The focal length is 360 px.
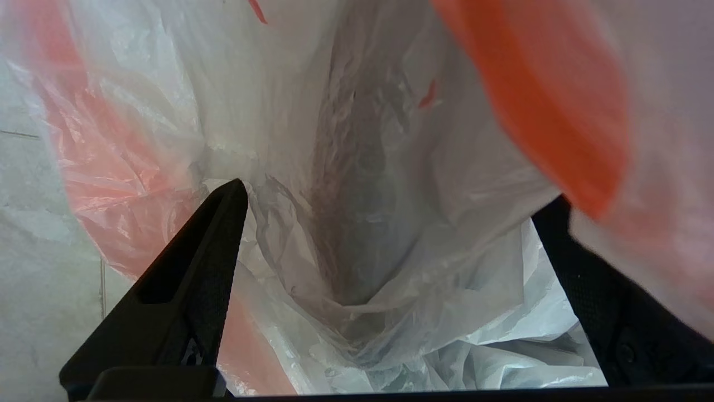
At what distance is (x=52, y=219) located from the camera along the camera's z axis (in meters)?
0.336

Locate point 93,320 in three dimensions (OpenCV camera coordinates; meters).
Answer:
(-0.292, 0.129, 0.403)

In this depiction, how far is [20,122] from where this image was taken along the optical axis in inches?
11.44

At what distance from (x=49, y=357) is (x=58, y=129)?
28.7 centimetres

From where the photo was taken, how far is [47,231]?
34.1 cm

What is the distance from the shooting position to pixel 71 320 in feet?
1.306

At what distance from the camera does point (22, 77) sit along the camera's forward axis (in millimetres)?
276

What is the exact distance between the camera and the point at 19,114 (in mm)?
288

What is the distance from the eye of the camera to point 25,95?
0.927ft

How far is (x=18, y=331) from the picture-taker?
1.285 ft

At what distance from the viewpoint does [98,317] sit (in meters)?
0.403

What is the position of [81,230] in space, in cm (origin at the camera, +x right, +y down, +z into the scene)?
(-26.3, 2.5, 34.7)

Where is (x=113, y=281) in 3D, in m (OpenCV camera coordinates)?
(-0.257, 0.081, 0.384)
